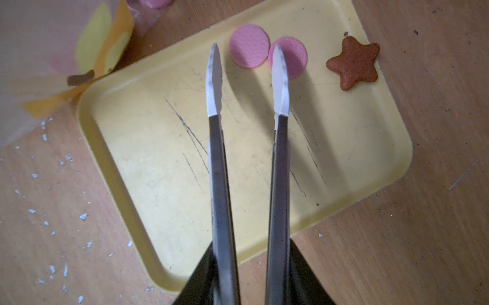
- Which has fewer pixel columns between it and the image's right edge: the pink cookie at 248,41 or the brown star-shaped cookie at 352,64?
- The brown star-shaped cookie
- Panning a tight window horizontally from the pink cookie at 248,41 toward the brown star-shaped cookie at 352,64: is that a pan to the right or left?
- Right
